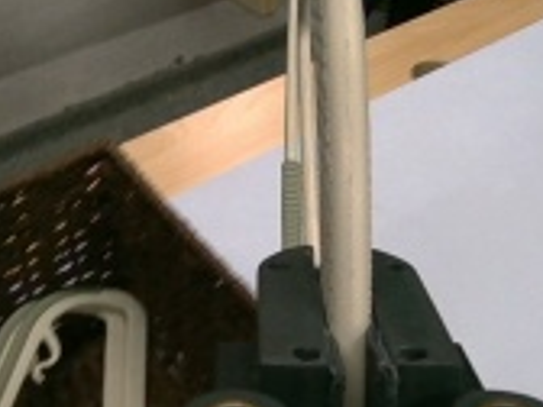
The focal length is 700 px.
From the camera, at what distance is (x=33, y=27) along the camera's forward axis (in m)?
1.842

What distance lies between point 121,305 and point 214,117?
0.821 ft

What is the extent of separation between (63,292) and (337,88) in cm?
32.7

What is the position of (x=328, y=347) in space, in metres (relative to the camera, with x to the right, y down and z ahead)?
(0.007, 0.017, 0.083)

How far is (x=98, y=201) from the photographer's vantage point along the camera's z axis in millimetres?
368

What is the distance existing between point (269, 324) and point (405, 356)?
0.056ft

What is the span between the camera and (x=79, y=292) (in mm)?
388

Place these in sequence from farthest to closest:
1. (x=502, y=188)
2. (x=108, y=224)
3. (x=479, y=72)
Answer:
(x=479, y=72) → (x=502, y=188) → (x=108, y=224)

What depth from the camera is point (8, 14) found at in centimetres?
188.2

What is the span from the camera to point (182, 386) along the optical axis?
0.377m

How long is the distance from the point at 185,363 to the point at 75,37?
1596mm

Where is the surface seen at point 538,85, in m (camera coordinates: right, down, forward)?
(0.233, -0.102, 0.628)

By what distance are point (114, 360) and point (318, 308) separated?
312 millimetres

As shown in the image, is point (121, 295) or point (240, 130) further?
point (240, 130)

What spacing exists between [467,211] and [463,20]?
1.023ft

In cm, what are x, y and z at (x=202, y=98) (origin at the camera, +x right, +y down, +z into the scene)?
(-16.3, -24.3, 167.1)

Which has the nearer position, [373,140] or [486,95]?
[373,140]

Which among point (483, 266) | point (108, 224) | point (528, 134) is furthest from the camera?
point (528, 134)

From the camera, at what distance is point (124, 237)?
1.214 feet

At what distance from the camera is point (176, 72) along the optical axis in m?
1.717

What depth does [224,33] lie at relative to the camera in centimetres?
184.9

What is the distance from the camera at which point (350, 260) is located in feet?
0.288

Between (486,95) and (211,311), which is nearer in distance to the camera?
(211,311)
